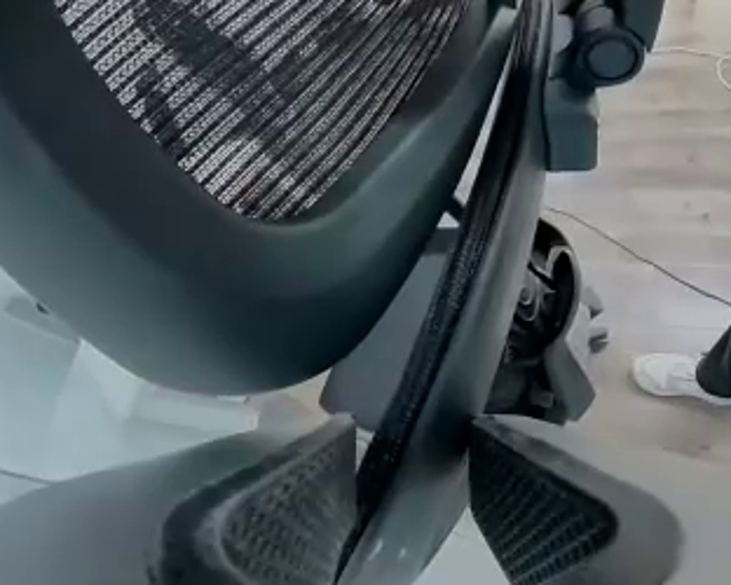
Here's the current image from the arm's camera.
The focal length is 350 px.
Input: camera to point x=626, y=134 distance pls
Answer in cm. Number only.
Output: 103.7
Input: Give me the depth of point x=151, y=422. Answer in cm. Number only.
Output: 83.1
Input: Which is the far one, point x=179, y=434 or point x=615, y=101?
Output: point x=615, y=101
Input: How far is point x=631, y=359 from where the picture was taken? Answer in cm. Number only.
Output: 84.3
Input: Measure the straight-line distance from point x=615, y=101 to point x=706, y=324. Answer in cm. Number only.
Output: 97.4
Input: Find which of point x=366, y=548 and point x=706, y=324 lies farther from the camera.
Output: point x=706, y=324
